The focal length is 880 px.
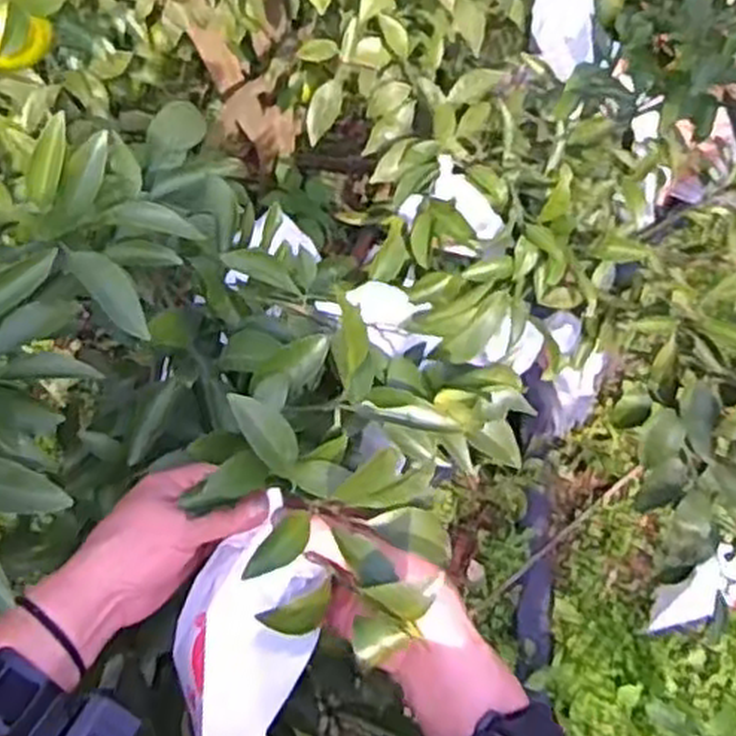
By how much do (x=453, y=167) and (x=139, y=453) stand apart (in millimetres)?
565

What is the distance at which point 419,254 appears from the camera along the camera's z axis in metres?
0.967

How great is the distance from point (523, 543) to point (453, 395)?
39.46 inches

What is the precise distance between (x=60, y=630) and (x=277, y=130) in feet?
4.180

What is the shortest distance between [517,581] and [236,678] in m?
0.999

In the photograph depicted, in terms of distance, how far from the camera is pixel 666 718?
4.065ft

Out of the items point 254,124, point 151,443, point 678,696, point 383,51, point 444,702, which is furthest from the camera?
point 254,124

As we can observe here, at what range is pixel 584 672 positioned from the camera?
1.357 m

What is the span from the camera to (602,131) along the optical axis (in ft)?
3.204

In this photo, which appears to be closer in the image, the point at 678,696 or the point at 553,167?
the point at 553,167

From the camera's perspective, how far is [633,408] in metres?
0.945

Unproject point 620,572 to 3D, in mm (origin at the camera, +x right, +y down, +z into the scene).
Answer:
(401, 327, 1429)

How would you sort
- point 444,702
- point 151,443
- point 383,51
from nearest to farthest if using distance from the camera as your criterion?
point 444,702
point 151,443
point 383,51

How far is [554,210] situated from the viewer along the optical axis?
0.935 m

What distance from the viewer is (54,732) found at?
0.431 m

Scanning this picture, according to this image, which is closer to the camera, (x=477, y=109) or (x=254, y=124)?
(x=477, y=109)

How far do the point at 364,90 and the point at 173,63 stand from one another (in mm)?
992

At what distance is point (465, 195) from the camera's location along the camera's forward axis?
0.989m

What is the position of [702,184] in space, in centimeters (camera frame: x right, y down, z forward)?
(36.2, -20.0, 98.3)

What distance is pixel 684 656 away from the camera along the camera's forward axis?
1385mm

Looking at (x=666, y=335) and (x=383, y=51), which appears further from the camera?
(x=383, y=51)

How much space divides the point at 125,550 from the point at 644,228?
2.419 feet

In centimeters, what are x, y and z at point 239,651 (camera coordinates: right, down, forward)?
(-6.8, 15.0, 46.0)
